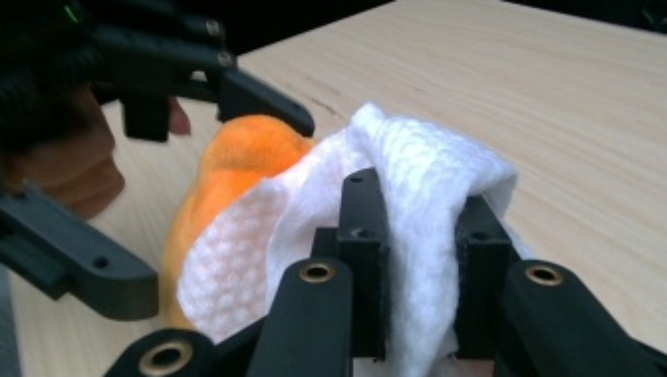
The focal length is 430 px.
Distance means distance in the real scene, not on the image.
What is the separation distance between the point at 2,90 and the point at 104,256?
0.084 meters

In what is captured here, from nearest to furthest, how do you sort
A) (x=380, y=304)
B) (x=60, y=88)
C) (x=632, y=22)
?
(x=380, y=304) → (x=60, y=88) → (x=632, y=22)

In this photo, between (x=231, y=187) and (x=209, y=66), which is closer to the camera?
(x=231, y=187)

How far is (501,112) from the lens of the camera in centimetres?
35.7

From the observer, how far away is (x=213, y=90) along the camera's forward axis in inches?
6.62

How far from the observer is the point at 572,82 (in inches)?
14.86

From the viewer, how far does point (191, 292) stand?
10.0 centimetres

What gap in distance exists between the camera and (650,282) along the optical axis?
0.215 m

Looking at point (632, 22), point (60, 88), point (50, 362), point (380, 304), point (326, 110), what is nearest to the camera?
point (380, 304)

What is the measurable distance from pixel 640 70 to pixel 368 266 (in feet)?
1.423

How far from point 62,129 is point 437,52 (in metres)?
0.390

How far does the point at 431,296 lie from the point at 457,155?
2.9 centimetres

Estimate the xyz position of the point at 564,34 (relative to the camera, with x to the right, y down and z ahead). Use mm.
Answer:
(259, -172, 459)

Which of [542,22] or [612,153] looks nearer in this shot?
[612,153]

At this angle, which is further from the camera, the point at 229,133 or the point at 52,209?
the point at 229,133

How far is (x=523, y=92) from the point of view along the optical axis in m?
0.377

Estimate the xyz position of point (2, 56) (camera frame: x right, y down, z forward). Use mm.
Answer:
(-104, -42, 141)

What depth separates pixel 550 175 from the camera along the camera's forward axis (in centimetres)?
28.7

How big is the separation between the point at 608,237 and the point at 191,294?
0.779 feet

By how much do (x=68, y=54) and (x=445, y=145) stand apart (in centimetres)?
13.9

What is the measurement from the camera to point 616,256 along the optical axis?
0.230m

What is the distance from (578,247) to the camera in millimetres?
239

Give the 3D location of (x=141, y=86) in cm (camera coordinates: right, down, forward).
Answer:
(-7.0, -3.8, 16.2)
